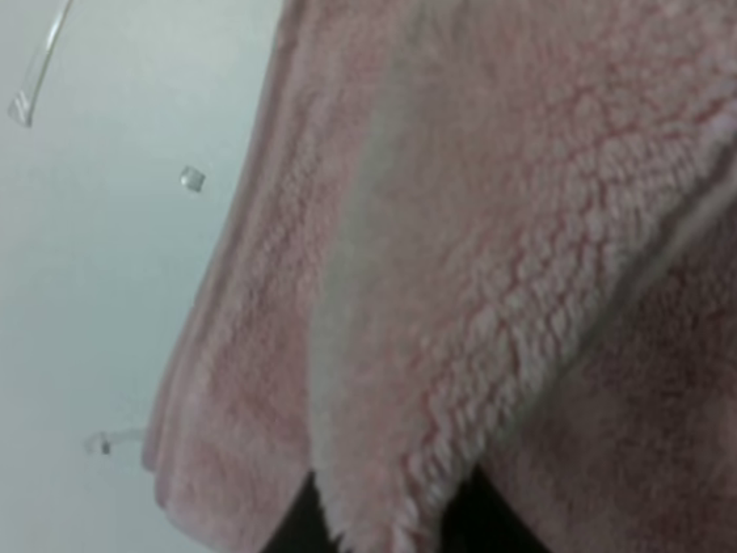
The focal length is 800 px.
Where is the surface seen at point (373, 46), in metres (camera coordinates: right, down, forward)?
(0.001, -0.058, 0.203)

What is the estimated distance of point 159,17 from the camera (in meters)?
0.23

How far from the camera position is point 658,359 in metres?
0.18

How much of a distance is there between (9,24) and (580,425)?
0.19m

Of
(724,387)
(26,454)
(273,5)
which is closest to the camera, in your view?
(724,387)

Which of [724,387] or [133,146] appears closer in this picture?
[724,387]

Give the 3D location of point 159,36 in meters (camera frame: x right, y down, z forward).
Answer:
(-0.059, -0.067, 0.226)

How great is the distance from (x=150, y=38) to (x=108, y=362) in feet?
0.31

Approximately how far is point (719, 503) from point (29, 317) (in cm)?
20.9

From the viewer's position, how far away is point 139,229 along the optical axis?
234 mm

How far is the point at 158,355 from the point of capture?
0.24 metres

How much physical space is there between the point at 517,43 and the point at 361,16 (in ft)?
0.16

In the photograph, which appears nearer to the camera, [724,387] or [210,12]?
[724,387]

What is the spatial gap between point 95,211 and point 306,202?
0.224 feet

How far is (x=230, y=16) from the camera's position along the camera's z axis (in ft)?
0.72

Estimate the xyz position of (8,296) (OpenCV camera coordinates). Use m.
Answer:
(-0.110, 0.006, 0.245)

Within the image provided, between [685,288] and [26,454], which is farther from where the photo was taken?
[26,454]

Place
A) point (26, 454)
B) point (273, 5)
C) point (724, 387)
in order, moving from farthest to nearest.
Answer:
1. point (26, 454)
2. point (273, 5)
3. point (724, 387)

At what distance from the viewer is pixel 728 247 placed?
0.571 feet

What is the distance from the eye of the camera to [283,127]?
0.21 m

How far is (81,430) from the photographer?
0.25m

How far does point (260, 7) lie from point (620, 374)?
0.437 ft

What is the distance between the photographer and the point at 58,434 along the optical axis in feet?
0.82
